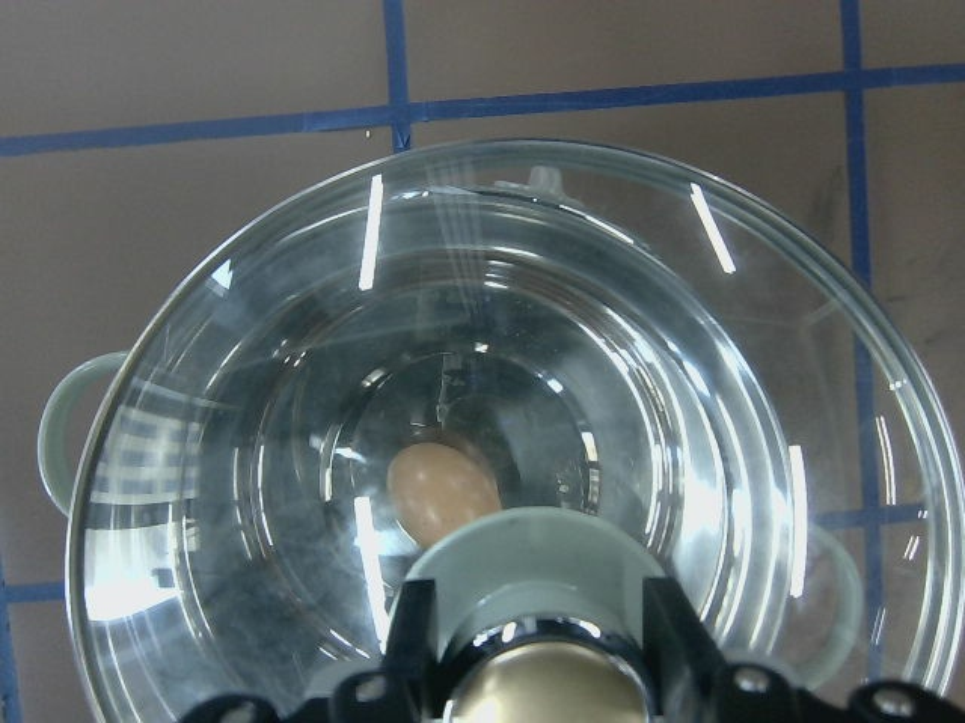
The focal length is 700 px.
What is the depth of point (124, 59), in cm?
36.2
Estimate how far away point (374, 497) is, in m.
0.29
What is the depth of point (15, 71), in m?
0.36
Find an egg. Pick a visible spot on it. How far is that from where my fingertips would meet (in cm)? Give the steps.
Where the fingertips would meet: at (538, 618), depth ≈ 16.0 cm
Egg: at (441, 490), depth ≈ 28.9 cm
Forward = object depth - fingertip depth = 28.9 - 16.0 = 12.9 cm
Right of the fingertips ≈ -3.2 cm
Down from the fingertips ≈ -0.5 cm
Distance = √(forward² + right² + down²) = √(12.9² + (-3.2)² + (-0.5)²) = 13.3 cm
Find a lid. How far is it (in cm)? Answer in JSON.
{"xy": [419, 289], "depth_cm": 24.9}
